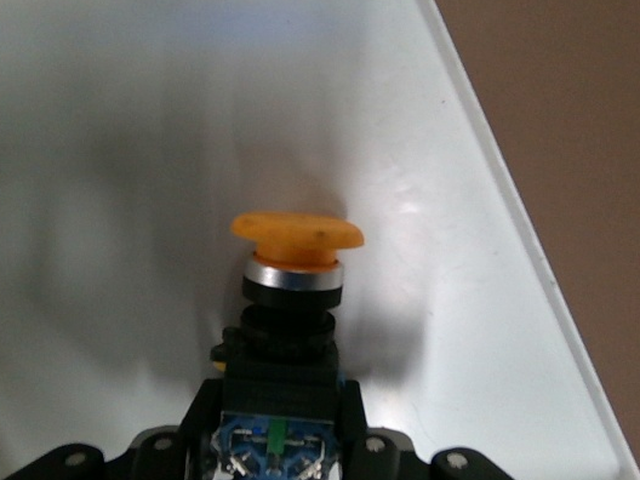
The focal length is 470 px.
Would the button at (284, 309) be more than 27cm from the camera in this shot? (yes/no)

no

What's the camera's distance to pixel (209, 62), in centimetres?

14.5

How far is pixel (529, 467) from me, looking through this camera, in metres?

0.164

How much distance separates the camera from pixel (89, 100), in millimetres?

146

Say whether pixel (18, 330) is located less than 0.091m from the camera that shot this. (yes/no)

no

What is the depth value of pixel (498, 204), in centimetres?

15.7

